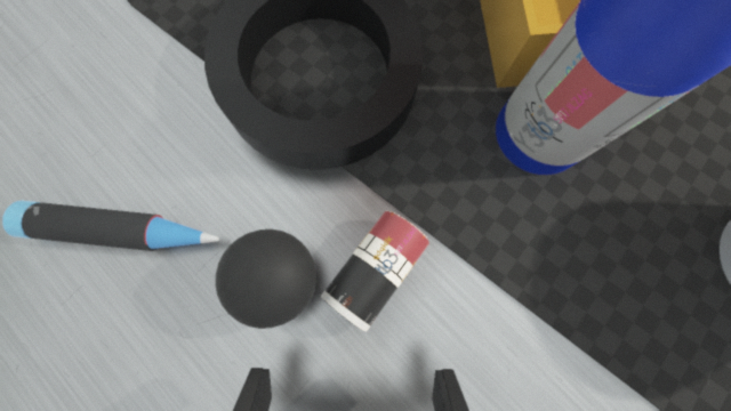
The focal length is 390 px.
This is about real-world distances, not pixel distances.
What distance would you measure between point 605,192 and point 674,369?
0.288ft

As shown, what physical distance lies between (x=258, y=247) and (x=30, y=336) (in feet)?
0.42

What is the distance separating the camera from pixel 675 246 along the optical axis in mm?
194

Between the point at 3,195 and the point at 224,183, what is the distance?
11.4 cm

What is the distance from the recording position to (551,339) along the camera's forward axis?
18.5 cm

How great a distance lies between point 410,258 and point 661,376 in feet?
0.43

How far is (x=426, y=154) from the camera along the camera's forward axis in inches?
8.05

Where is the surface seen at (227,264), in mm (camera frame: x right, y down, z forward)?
(-55, 23, 154)

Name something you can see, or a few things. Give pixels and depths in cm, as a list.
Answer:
- ball [265, 279]: 14.9 cm
- battery [375, 270]: 16.6 cm
- bottle [610, 77]: 12.4 cm
- marker [97, 226]: 17.8 cm

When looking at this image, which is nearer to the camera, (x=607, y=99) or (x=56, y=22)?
(x=607, y=99)

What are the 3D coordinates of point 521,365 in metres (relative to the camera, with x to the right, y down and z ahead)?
(0.073, 0.076, 0.182)

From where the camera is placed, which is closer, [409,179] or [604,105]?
[604,105]

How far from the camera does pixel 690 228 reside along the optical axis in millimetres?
196

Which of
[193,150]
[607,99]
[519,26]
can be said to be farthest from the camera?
[193,150]

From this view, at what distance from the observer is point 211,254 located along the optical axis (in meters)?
0.19

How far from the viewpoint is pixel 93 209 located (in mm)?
184

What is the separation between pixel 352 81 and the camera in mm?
214

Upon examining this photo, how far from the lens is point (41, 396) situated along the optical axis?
17.7 centimetres
